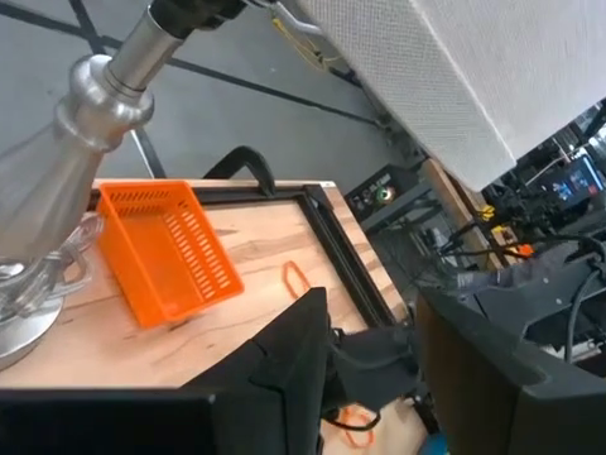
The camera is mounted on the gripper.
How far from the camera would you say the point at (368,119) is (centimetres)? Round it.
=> I'd estimate 465 cm.
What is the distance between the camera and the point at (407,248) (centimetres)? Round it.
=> It's 277 cm away.
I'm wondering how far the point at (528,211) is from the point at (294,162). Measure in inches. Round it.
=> That's roughly 59 in.
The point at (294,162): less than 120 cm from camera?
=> Nope
